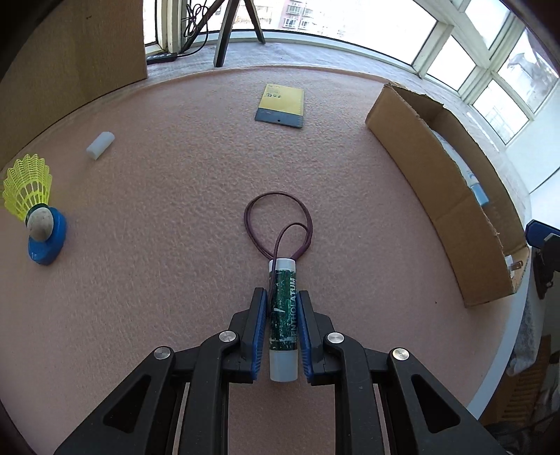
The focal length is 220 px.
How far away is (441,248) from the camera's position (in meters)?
0.177

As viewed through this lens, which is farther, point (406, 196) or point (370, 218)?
point (406, 196)

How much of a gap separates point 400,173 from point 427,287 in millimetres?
126

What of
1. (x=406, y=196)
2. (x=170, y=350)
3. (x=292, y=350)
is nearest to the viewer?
(x=170, y=350)

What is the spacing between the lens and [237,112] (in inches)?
7.66

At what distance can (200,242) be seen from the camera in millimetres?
134

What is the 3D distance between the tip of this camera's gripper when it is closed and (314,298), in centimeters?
2.2

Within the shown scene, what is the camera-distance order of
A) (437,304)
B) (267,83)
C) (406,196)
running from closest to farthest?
(437,304), (406,196), (267,83)

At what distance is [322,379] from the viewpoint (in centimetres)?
6.5

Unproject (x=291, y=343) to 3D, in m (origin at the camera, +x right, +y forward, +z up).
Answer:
(0.005, 0.104, -0.055)

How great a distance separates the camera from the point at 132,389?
0.145ft

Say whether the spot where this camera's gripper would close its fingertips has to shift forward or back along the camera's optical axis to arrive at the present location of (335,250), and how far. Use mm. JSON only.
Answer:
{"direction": "forward", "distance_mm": 21}

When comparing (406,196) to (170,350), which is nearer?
(170,350)

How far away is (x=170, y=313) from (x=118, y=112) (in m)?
0.248

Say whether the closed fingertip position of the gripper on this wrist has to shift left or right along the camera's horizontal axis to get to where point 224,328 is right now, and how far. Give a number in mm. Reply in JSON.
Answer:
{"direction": "left", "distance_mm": 33}

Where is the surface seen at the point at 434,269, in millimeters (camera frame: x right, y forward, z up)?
(144, 164, -28)

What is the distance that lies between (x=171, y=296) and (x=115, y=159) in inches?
5.61

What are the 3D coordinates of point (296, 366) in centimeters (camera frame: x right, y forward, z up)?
(0.8, 10.4, -7.0)

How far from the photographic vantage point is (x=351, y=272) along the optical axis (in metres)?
0.147

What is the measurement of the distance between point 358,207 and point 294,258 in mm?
75

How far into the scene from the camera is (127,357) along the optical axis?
0.094 meters

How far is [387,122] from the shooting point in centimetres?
19.6

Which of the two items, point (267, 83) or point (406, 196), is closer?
point (406, 196)

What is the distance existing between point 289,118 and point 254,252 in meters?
0.152

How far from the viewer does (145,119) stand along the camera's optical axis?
172 mm

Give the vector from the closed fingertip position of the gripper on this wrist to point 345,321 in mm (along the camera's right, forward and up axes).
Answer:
(43, 1, -20)

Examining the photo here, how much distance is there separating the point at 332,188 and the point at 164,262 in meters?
0.140
